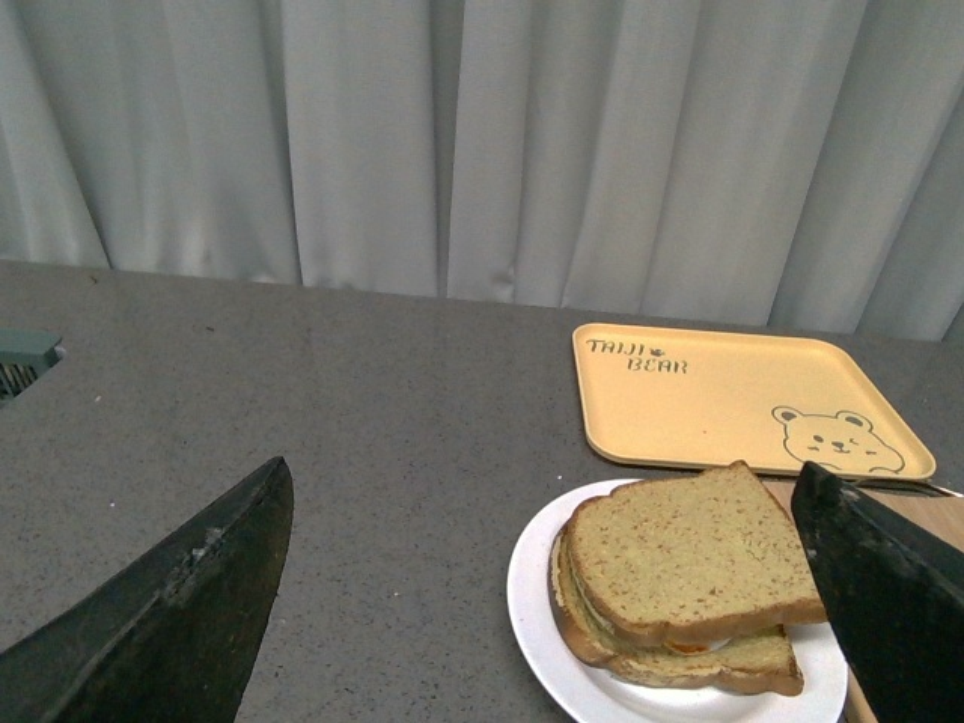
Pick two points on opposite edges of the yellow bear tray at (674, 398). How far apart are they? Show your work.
Real size ≈ 31.5 cm
Opposite edges: (581, 391), (896, 413)
Size in pixels = √((896 - 581)² + (413 - 391)²) = 316 px
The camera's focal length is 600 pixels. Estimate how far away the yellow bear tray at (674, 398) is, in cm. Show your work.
Distance = focal length × real size / size in pixels = 600 × 31.5 / 316 = 59.8 cm
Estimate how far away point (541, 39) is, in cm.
59.2
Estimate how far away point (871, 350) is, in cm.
72.2
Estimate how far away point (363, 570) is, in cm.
41.3
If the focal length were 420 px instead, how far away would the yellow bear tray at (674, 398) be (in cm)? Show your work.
Distance = focal length × real size / size in pixels = 420 × 31.5 / 316 = 41.9 cm
